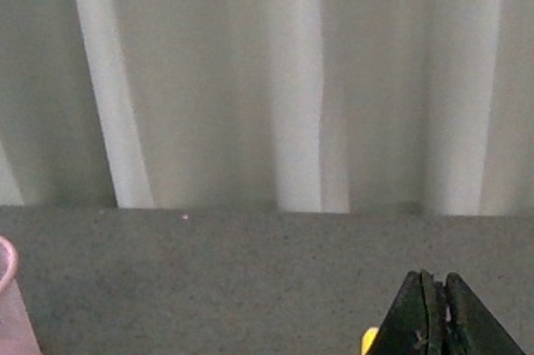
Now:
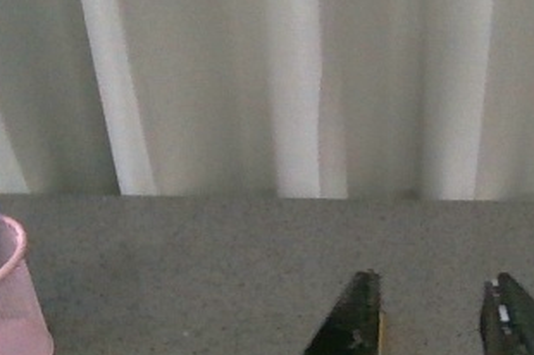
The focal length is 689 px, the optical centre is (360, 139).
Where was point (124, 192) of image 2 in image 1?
[121, 204]
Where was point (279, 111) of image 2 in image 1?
[280, 122]
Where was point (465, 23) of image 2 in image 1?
[472, 35]
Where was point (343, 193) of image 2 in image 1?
[345, 207]
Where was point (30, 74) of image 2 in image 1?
[25, 84]
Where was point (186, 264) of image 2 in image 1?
[184, 281]
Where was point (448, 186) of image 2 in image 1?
[452, 201]
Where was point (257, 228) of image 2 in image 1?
[256, 243]
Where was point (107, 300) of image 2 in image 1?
[102, 319]
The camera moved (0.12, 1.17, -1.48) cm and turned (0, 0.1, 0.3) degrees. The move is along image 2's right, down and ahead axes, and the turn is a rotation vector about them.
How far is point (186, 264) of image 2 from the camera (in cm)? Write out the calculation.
Same point in image 1: (184, 281)
Lens distortion: small
Without the rotation = (184, 281) rotated by (0, -0.1, -0.3) degrees = (183, 282)
Parallax in y = 282 - 264 = 18 px
Pixels from centre = 282 - 139 = 143 px
Depth = (focal length * move down - pixels from centre * move ahead) / parallax = (689 * 1.17 - 143 * (-1.48)) / 18 = (806.13 - (-211.64)) / 18 = 1017.77 / 18 = 56.5 cm
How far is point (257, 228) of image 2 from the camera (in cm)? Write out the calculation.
Same point in image 1: (256, 243)
Lens distortion: small
Without the rotation = (256, 243) rotated by (0, -0.1, -0.3) degrees = (255, 244)
Parallax in y = 244 - 228 = 16 px
Pixels from centre = 244 - 139 = 105 px
Depth = (focal length * move down - pixels from centre * move ahead) / parallax = (689 * 1.17 - 105 * (-1.48)) / 16 = (806.13 - (-155.4)) / 16 = 961.53 / 16 = 60.1 cm
